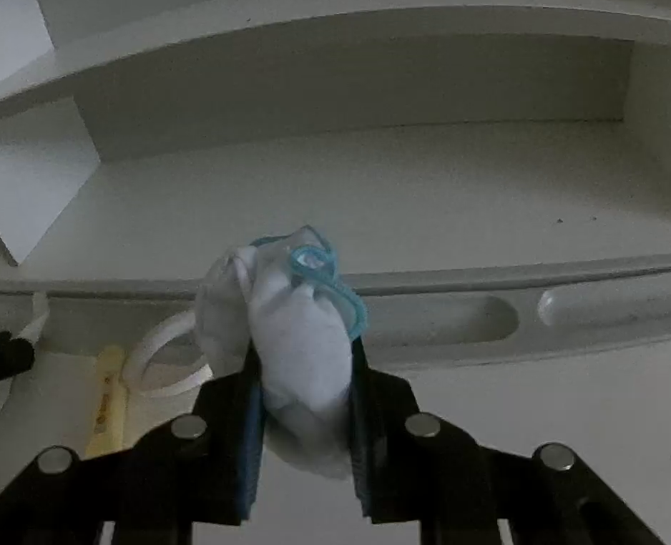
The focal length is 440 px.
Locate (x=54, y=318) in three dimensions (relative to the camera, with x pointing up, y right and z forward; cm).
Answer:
(-3.6, -19.3, 25.8)

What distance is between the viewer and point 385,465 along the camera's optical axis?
2.94 inches

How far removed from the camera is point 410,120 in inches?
14.20

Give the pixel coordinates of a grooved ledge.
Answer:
(647, 302)

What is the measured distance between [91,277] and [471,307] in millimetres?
238

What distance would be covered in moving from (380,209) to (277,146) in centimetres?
13.4

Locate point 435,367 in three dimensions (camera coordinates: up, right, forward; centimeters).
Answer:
(-4.6, 4.8, 20.4)

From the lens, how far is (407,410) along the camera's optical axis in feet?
0.288

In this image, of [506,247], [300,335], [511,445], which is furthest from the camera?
[506,247]

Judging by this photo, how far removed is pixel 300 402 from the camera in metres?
0.095

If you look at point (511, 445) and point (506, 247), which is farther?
point (506, 247)

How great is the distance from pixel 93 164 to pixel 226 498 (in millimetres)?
404

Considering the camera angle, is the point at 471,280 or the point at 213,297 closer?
the point at 213,297

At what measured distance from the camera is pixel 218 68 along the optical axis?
13.11 inches

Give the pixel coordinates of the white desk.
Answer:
[625,449]

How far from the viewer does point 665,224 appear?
0.228 m

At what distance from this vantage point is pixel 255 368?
0.100 m

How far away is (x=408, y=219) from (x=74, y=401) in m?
0.226

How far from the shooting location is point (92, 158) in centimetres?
37.1
